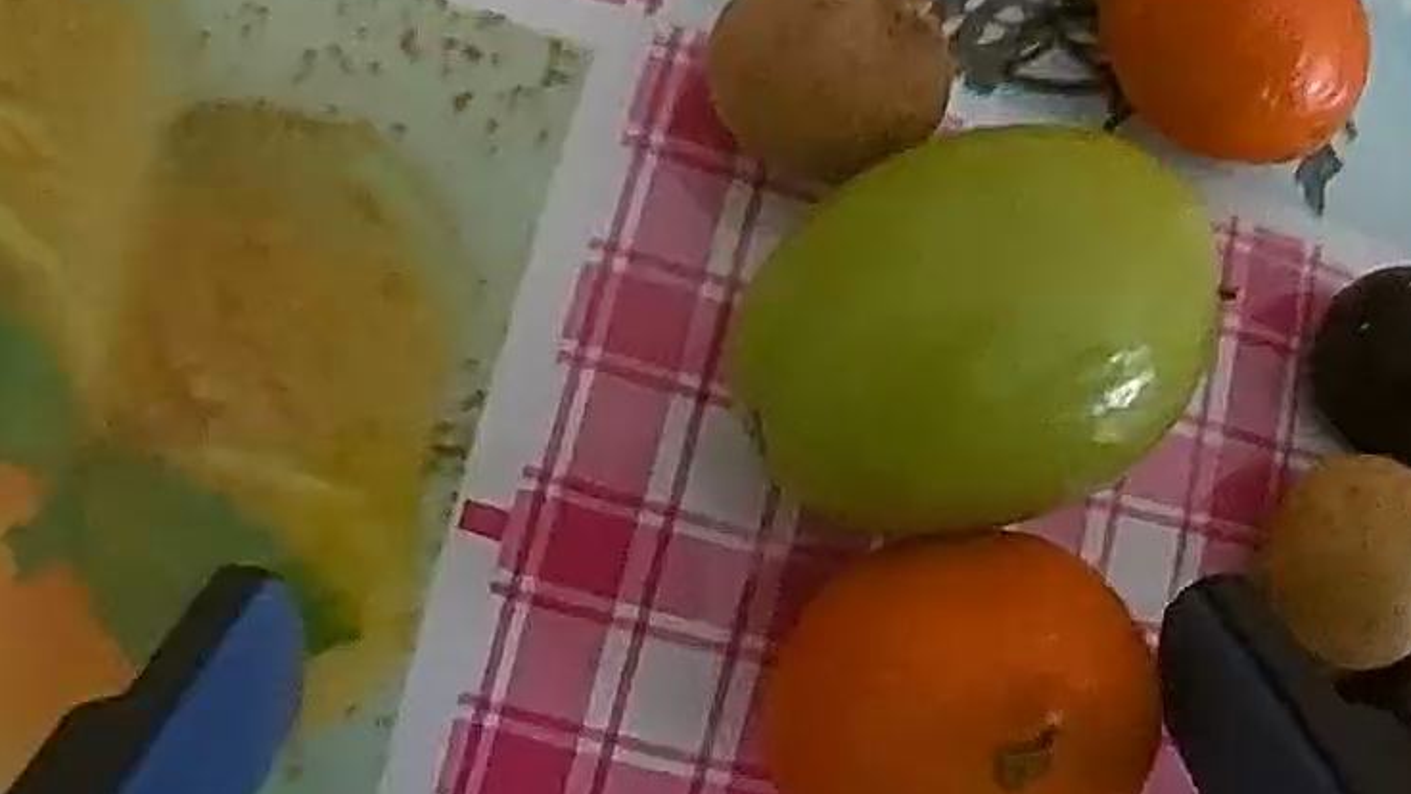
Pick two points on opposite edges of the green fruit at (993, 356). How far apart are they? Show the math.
Real span ≈ 3.7 cm
Edge pixels: (905, 149), (1057, 504)
Span in the image = √((1057 − 905)² + (504 − 149)²) = 386 px
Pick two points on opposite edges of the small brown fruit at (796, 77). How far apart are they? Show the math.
Real span ≈ 2.5 cm
Edge pixels: (720, 116), (931, 11)
Span in the image = √((931 − 720)² + (116 − 11)²) = 236 px
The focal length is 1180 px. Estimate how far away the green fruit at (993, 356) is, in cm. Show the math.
Depth = focal length × real span / span in the image = 1180 × 3.7 / 386 = 11.3 cm
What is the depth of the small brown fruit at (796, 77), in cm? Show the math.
Depth = focal length × real span / span in the image = 1180 × 2.5 / 236 = 12.5 cm
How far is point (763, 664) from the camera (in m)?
0.125
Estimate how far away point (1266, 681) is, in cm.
8.9
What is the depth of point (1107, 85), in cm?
14.9
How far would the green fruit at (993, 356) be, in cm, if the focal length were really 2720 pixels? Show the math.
Depth = focal length × real span / span in the image = 2720 × 3.7 / 386 = 26.1 cm
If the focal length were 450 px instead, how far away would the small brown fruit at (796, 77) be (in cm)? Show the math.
Depth = focal length × real span / span in the image = 450 × 2.5 / 236 = 4.8 cm
